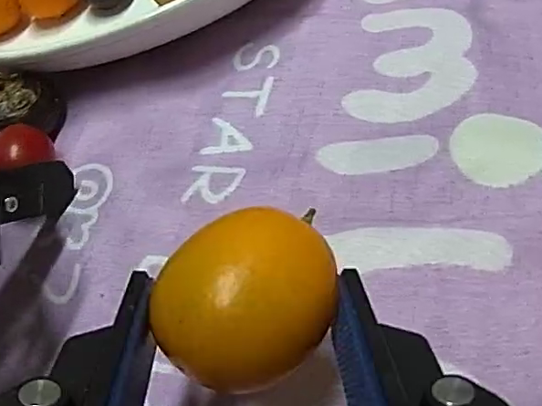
Is the yellow-orange fruit at pixel column 241, row 294 to the left or right of the tomato at pixel column 19, row 146 in the image? Right.
Considering only width, is the yellow-orange fruit at pixel column 241, row 294 too wide to pass between fingers opened to 10 centimetres? True or false? False.
In camera depth, does carrying the yellow-orange fruit at pixel column 241, row 294 to the tomato at pixel column 19, row 146 take it farther from the lens or closer to the lens? Farther.
Going by the picture alone, is the tomato at pixel column 19, row 146 up or down from the yellow-orange fruit at pixel column 241, row 294? One word. Up.
